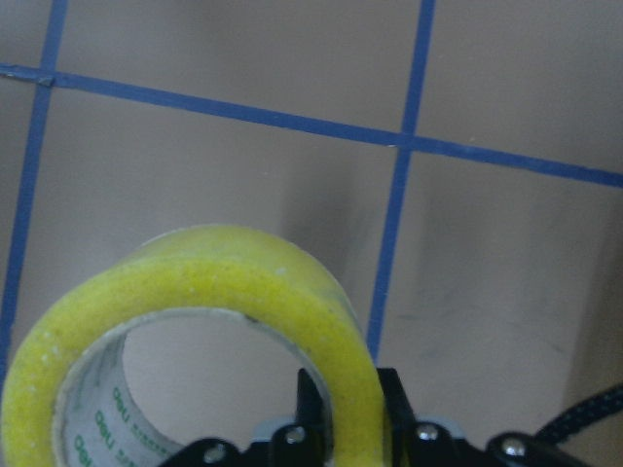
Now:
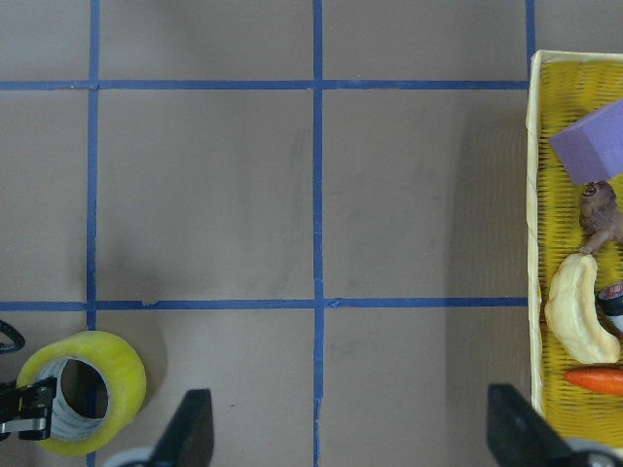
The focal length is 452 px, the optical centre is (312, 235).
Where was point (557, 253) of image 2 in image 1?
out of view
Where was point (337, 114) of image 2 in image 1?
[428, 193]
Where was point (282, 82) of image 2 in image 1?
[352, 127]
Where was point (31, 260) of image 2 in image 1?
out of view
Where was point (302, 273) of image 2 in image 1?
hidden
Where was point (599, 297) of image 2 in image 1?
out of view
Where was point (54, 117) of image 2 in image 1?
out of view
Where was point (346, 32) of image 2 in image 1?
[464, 66]
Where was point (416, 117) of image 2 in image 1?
[549, 218]
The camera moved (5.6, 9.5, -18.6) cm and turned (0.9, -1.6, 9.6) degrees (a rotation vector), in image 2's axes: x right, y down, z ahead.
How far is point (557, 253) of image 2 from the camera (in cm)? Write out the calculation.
Same point in image 1: out of view, so can't triangulate
Estimated depth ≈ 48.9 cm
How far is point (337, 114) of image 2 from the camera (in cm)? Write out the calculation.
Same point in image 1: (428, 193)
Lens distortion: small
Corrected for the turn = (428, 193) rotated by (-0.9, 1.6, -9.6) degrees = (433, 180)
Shift in x = 433 - 337 = 96 px
Pixels from centre = 433 - 312 = 121 px
Depth = (focal length · move right - pixels from centre · move ahead) / shift = (452 · 5.6 - 121 · (-18.6)) / 96 = (2531.2 - (-2250.6)) / 96 = 4781.8 / 96 = 49.8 cm
